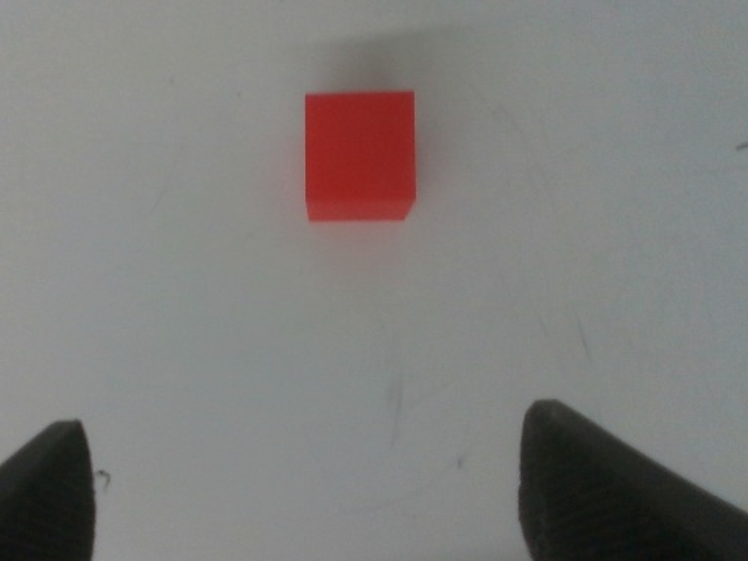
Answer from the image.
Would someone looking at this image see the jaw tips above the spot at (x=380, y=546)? Yes
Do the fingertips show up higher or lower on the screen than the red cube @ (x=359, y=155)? Lower
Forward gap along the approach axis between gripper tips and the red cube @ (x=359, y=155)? About 0.202 m
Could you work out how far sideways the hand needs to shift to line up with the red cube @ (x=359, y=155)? Right by 0.026 m
